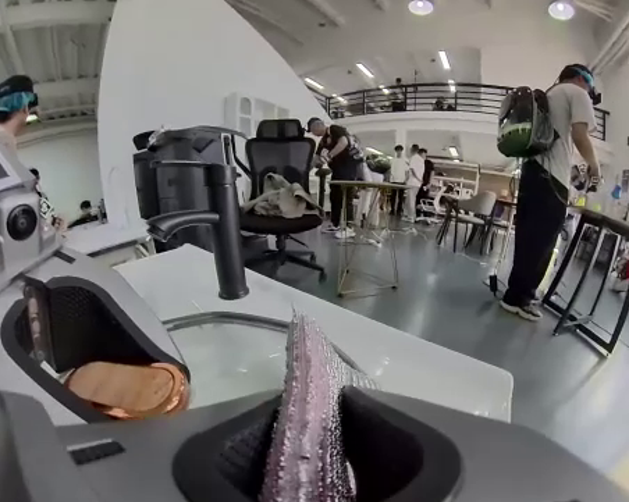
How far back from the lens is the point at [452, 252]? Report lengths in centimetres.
Close to 217.0 cm.
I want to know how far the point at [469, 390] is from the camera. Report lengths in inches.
4.9 in, roughly.
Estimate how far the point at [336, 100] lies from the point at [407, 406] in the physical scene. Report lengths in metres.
Close to 6.479 m.
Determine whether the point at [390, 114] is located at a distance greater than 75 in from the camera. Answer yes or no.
yes
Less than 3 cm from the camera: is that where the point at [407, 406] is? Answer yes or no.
no
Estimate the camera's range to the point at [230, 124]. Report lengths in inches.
Depth: 98.6 in.
